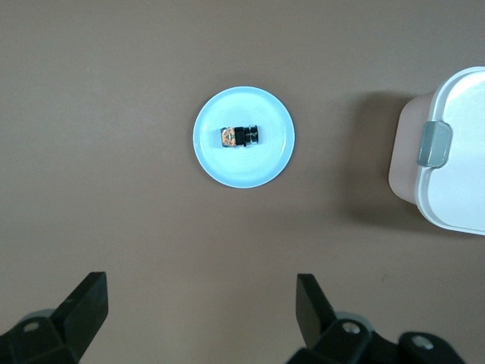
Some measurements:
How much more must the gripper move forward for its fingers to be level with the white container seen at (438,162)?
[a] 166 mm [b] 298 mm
[b] 298 mm
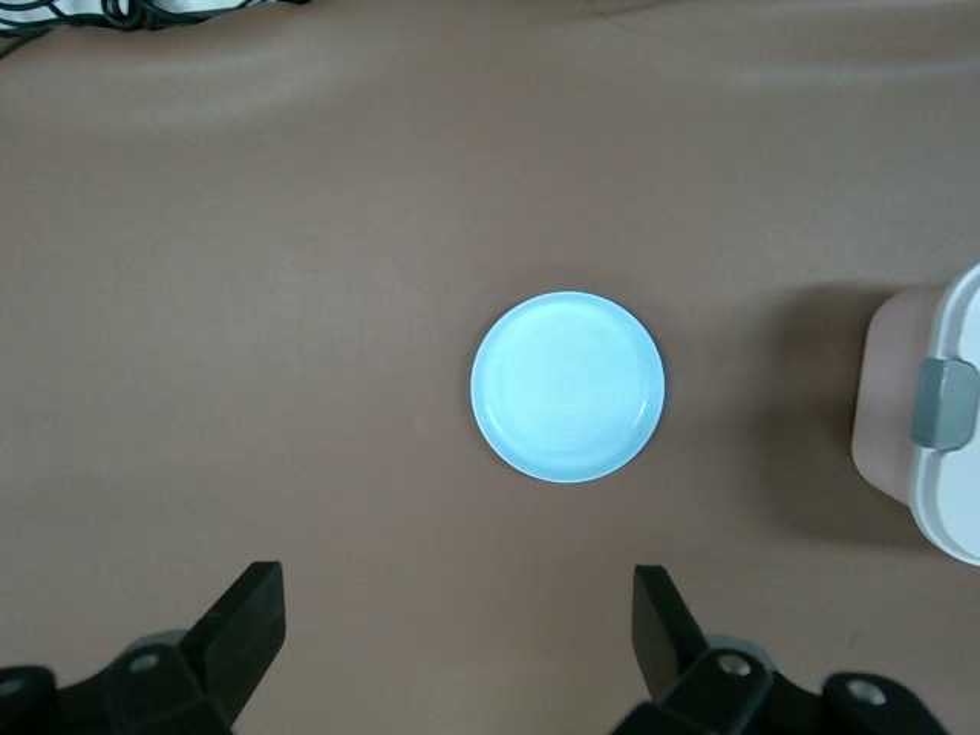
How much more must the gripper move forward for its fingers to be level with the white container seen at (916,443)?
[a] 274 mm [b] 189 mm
[a] 274 mm
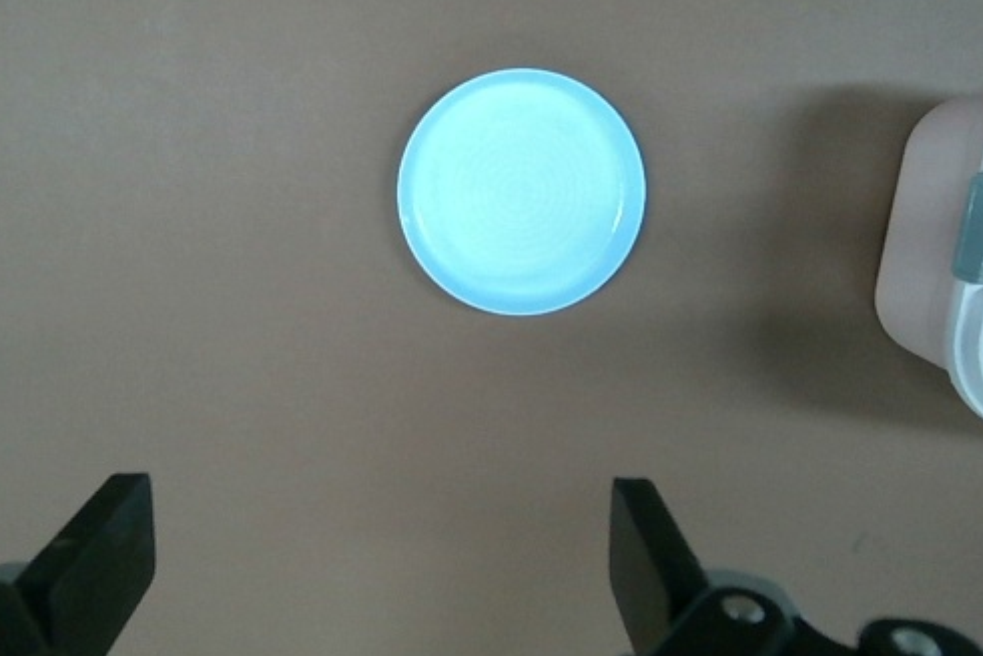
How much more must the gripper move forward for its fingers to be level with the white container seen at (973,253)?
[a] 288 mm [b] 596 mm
[a] 288 mm
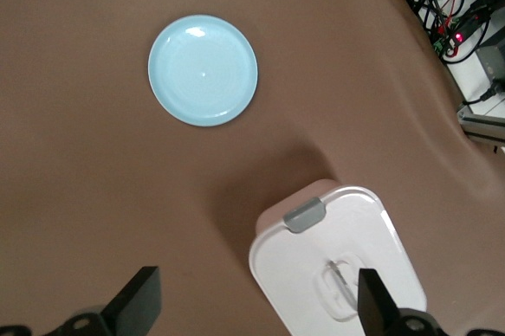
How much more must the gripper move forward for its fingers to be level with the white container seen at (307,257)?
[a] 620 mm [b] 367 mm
[b] 367 mm
